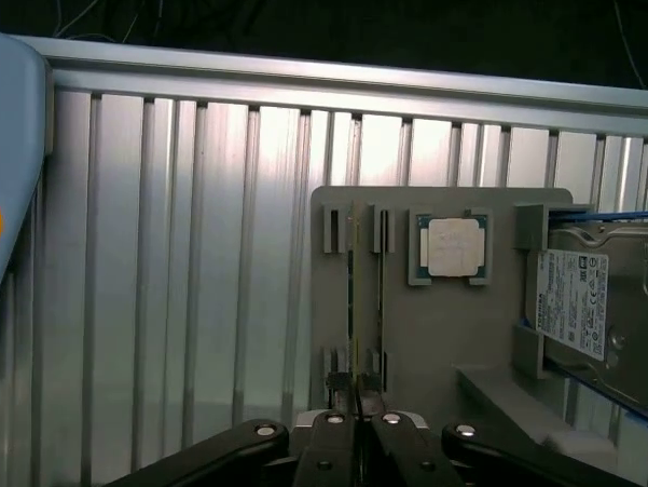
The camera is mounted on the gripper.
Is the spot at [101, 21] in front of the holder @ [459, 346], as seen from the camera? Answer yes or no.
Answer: No.
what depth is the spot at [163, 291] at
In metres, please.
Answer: 0.332 metres.
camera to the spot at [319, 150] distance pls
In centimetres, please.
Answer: 33.4 centimetres.
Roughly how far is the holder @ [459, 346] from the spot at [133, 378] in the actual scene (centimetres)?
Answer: 26.1 centimetres.
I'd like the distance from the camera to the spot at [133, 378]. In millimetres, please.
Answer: 333 millimetres.
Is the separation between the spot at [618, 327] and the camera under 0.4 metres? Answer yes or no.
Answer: Yes.
